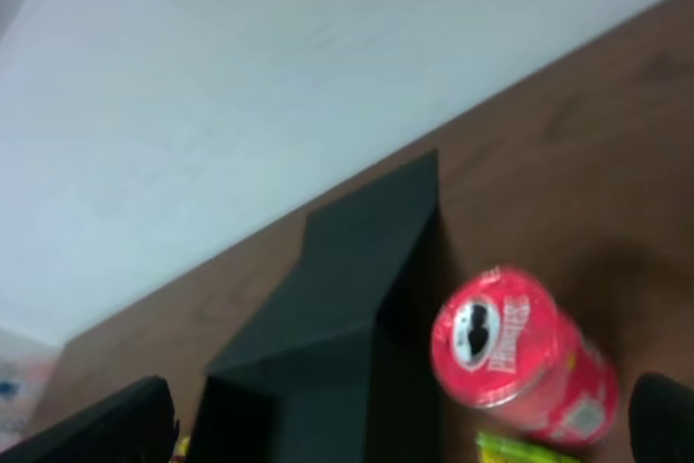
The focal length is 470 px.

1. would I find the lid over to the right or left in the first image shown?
right
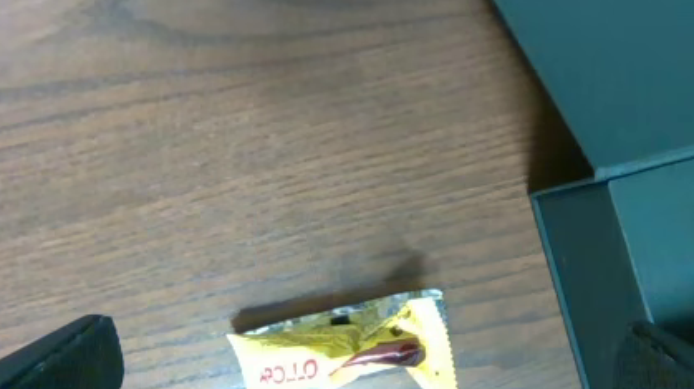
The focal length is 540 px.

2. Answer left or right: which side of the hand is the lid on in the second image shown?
right
